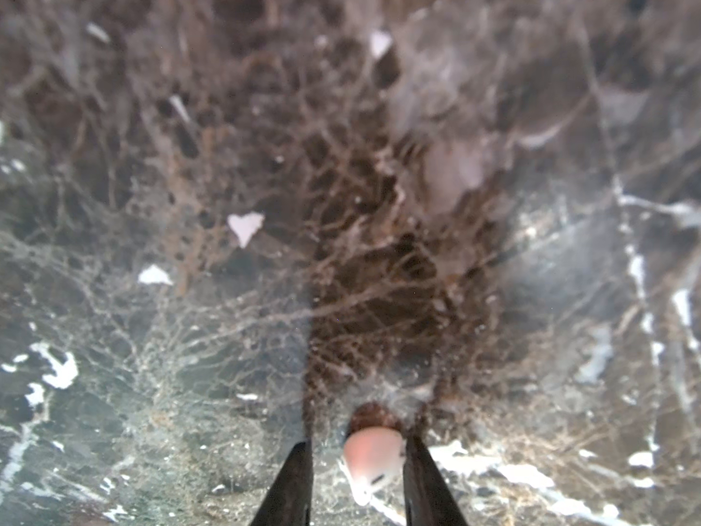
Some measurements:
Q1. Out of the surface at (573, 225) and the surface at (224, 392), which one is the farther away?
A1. The surface at (224, 392).

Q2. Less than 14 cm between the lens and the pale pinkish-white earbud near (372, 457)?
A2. Yes.

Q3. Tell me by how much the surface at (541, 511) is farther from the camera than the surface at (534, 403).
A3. 2.1 cm.

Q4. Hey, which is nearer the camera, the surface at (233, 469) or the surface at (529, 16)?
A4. The surface at (529, 16).

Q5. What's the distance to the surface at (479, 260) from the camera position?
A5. 6.2 cm.

